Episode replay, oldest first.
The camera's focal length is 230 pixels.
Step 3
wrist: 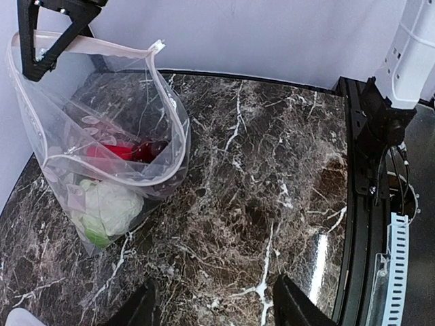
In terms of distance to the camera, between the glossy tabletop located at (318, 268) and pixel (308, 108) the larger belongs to pixel (308, 108).
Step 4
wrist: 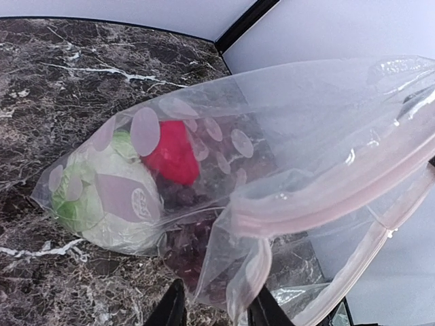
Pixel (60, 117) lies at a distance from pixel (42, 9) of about 9.7 in.
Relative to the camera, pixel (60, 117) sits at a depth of 9.9 in.
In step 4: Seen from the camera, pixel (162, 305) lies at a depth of 2.7 in.
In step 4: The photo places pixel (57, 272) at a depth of 7.3 in.
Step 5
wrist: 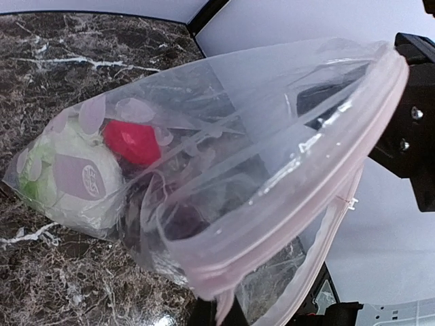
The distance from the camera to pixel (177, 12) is 20.2 in.
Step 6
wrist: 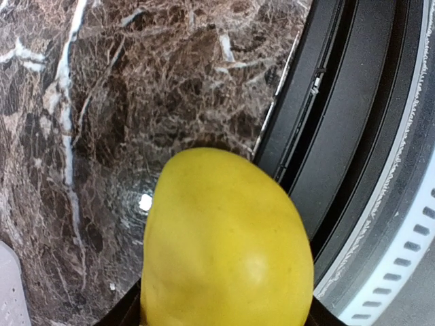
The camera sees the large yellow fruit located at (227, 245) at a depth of 2.2 in.
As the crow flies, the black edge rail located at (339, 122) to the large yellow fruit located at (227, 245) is 2.7 in.
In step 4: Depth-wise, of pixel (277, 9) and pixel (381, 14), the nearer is pixel (381, 14).
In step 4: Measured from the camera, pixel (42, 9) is 10.9 in away.
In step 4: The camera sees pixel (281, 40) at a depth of 20.1 in.
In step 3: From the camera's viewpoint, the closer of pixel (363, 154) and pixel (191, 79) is pixel (363, 154).
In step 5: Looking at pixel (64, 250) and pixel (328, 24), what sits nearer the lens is pixel (64, 250).
